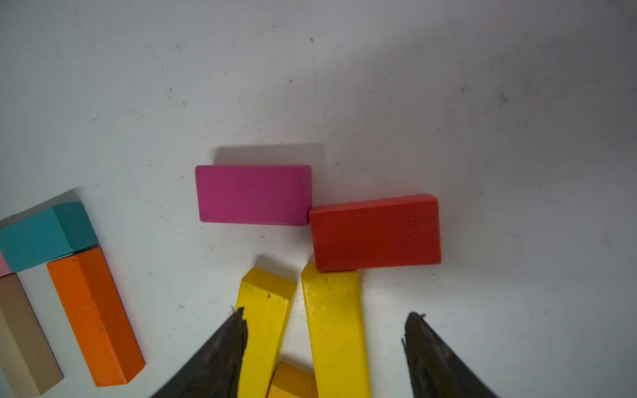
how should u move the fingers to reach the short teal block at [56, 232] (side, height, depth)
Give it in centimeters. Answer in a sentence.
To land the fingertips on the short teal block at [56, 232], translate the gripper 16.9 centimetres left, 0.8 centimetres up and 5.2 centimetres forward.

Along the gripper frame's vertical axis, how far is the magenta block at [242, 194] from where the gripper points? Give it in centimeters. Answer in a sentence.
The TCP, moving up or down in the gripper's frame to center on the magenta block at [242, 194], needs to go 3.9 centimetres up.

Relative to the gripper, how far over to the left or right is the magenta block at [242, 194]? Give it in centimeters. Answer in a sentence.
With respect to the gripper tips, the lateral displacement of the magenta block at [242, 194] is 4.4 centimetres left.

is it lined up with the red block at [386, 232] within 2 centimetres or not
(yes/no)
no

